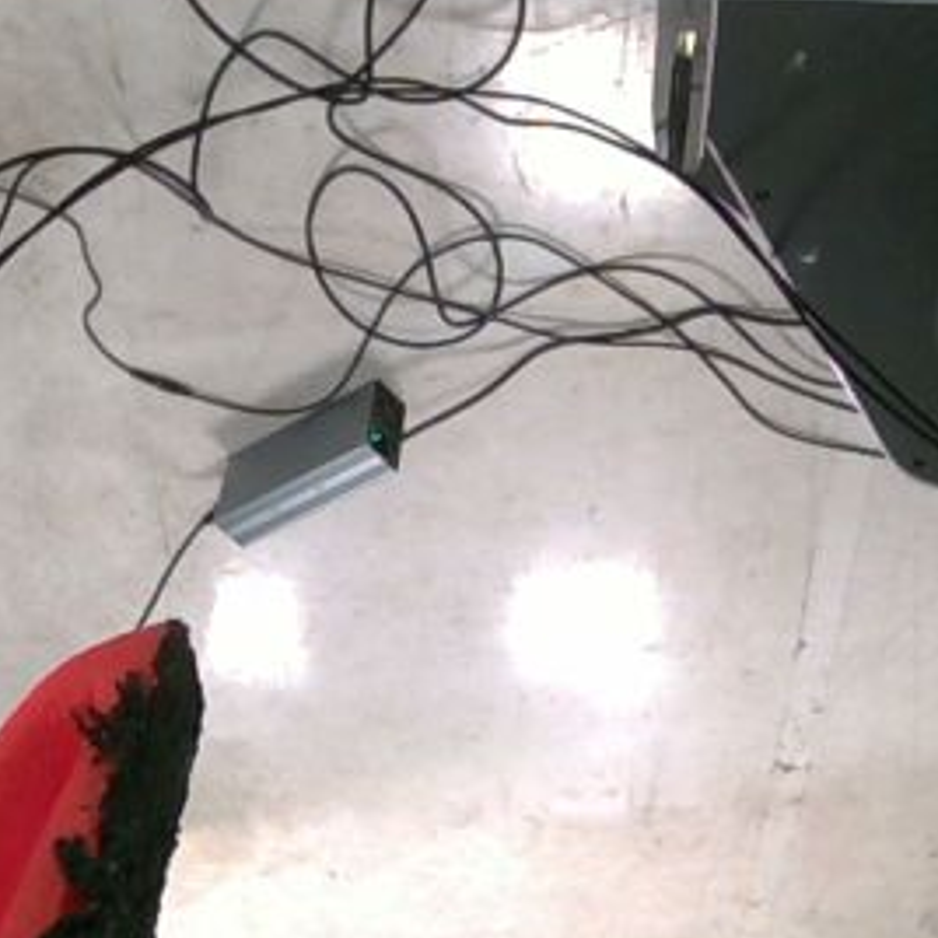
**Please report the distance between the lens and the small grey box. Use m. No need to be exact.**
1.4 m.

